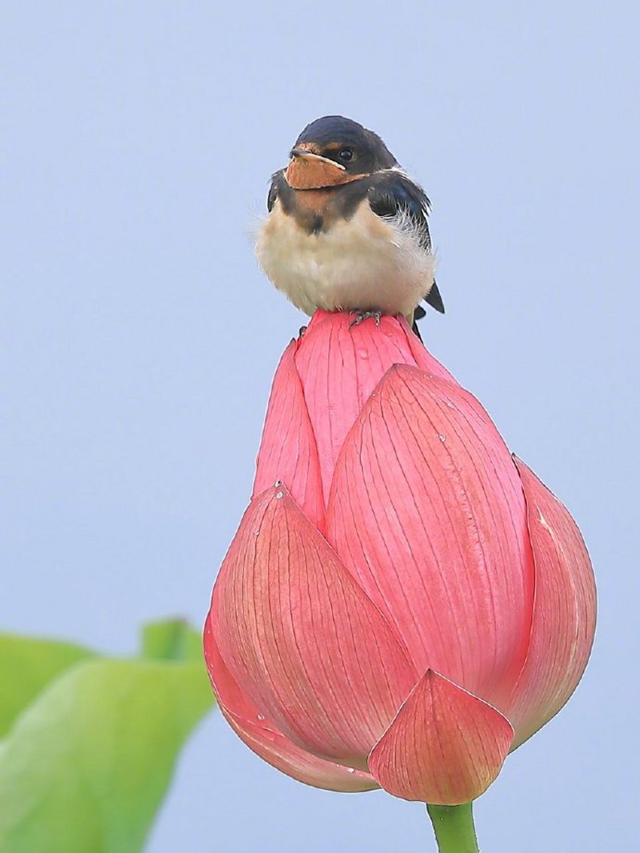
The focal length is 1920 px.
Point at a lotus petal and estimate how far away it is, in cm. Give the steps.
Pixel: (437, 530)
Edge pixels: (391, 371), (499, 706)
Span in pixels = sqrt((499 - 391)^2 + (706 - 371)^2) = 352 px
True span ≈ 10.4 cm
Depth = focal length * true span / span in pixels = 1920 * 10.4 / 352 = 56.7 cm
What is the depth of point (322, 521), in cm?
58.1
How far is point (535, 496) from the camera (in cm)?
58.4
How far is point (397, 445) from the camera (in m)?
0.58
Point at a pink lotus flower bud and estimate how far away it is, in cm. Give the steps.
Pixel: (393, 578)
Edge pixels: (362, 325), (420, 800)
Span in pixels = sqrt((420 - 362)^2 + (800 - 325)^2) = 479 px
True span ≈ 14.2 cm
Depth = focal length * true span / span in pixels = 1920 * 14.2 / 479 = 56.9 cm
